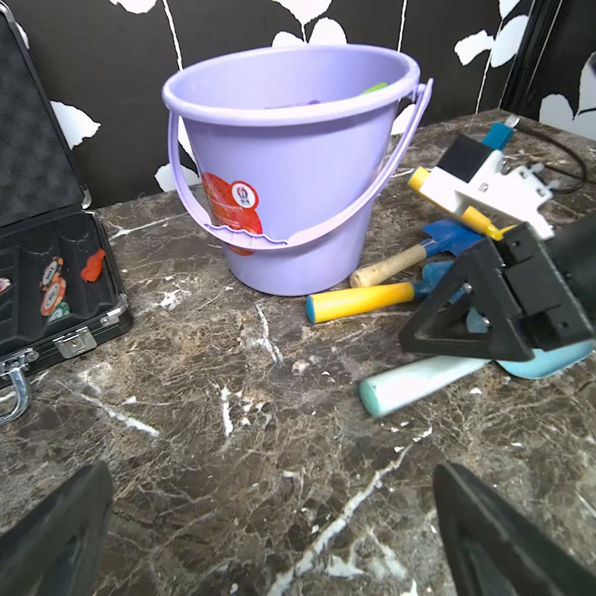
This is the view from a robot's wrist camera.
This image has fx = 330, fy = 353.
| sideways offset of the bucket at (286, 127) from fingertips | right: 1.1cm |
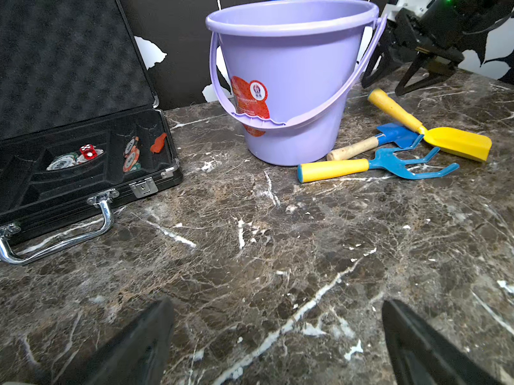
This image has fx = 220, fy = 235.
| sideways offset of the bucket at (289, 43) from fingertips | right: 1.3cm |
